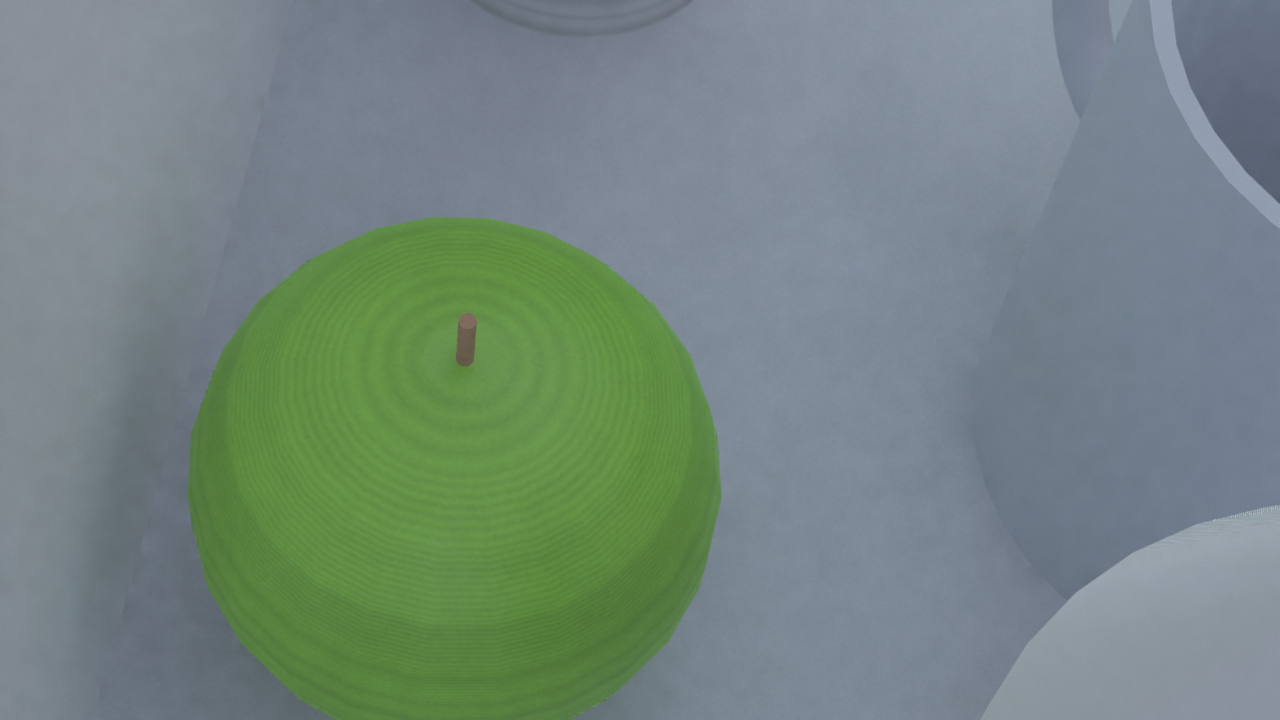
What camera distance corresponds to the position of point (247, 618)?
35.5 centimetres

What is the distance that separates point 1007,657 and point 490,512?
0.11 meters

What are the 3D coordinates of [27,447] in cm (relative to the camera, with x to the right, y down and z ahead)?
(-7.7, 1.1, 31.3)

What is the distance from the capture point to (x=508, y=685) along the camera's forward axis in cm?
34.9

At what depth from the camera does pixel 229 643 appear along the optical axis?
39.9cm

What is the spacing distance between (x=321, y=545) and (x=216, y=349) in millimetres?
93

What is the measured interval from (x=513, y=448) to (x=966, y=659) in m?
0.11

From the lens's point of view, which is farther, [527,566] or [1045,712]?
[527,566]

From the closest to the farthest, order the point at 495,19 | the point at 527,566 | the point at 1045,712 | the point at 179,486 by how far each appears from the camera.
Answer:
1. the point at 1045,712
2. the point at 527,566
3. the point at 179,486
4. the point at 495,19

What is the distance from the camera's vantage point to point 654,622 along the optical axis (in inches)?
14.12

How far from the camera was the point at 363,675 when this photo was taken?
348 millimetres

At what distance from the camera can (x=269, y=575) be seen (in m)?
0.35

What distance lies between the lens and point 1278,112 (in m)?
0.42

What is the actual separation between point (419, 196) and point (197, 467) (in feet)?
0.33

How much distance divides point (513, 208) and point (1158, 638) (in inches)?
10.67

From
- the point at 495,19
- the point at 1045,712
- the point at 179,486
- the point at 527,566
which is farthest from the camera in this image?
the point at 495,19

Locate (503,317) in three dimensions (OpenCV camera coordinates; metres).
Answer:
(-0.019, -0.006, 0.349)

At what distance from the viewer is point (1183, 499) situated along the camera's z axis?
14.74 inches

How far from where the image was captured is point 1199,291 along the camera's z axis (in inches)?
13.38

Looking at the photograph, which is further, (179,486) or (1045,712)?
(179,486)

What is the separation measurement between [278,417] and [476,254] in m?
0.04

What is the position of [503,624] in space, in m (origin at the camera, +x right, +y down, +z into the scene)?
(-0.019, 0.036, 0.342)
